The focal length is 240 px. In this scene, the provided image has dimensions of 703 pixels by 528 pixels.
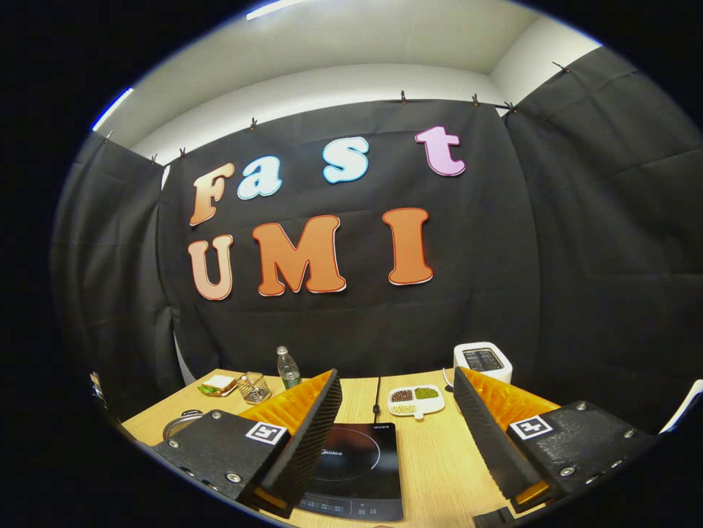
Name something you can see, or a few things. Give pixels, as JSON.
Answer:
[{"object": "cooktop", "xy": [357, 469]}]

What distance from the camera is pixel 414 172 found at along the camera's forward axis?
0.811 m

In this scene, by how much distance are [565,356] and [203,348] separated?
150.7 cm

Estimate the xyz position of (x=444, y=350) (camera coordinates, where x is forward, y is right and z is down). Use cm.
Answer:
(76.0, 33.3, 36.2)

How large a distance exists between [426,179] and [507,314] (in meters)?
0.666

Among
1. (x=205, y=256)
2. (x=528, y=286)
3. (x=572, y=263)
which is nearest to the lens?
(x=572, y=263)

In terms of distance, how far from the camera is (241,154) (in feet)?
3.051

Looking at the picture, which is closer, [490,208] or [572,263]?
[572,263]

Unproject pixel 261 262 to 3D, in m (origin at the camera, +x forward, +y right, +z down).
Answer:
(0.880, -0.359, -0.006)

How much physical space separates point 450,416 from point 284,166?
1134 mm

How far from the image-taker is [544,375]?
598 millimetres

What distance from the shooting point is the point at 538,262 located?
710 millimetres

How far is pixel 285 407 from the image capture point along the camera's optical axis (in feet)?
0.306

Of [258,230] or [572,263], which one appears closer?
[572,263]

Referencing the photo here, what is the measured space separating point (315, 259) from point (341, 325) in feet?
0.934

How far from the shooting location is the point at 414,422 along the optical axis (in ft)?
1.432

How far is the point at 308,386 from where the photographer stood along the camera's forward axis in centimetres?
12.0

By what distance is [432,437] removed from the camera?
358mm
